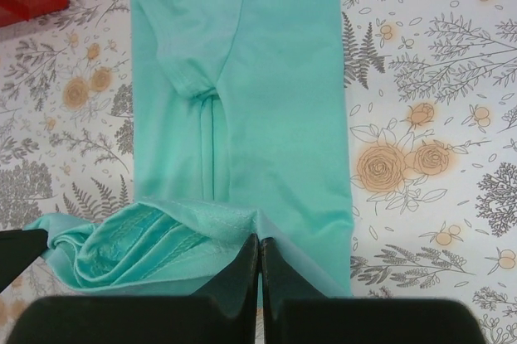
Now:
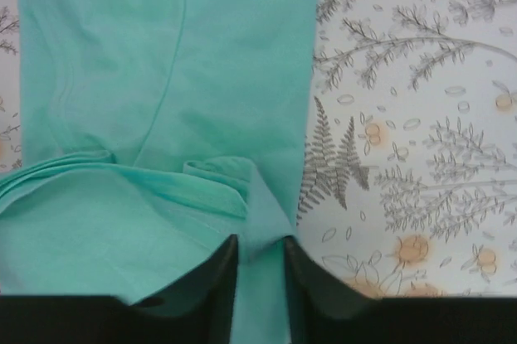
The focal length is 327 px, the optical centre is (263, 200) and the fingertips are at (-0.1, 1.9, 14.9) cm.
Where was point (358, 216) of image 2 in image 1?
[377, 94]
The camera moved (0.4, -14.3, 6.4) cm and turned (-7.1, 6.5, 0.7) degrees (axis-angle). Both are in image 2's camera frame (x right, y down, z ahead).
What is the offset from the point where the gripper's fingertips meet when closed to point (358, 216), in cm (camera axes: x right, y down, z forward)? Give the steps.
In image 1: (377, 94)
Lens distortion: small
Without the rotation = (377, 94) rotated by (7.1, -6.5, -0.7) degrees = (340, 50)
Shift in y = 50 − 216 = -166 px
Pixels from centre = 50 − 200 = -150 px
Depth = (focal length × move down − pixels from centre × move ahead) ÷ shift = (327 × (-14.3) − (-150) × 6.4) ÷ (-166) = (-4676.1 − (-960)) ÷ (-166) = -3716.1 ÷ (-166) = 22.4 cm
Right of the camera = (x − centre x) × depth ÷ focal length = (358 − 263) × 22.4 ÷ 327 = 6.5 cm
Down from the camera = (y − centre y) × depth ÷ focal length = (216 − 200) × 22.4 ÷ 327 = 1.1 cm
From the fingertips = (right, down, depth) − fingertips = (6.5, 1.1, 22.4) − (-0.1, 1.9, 14.9) = (6.6, -0.8, 7.5) cm
Between the fingers? no
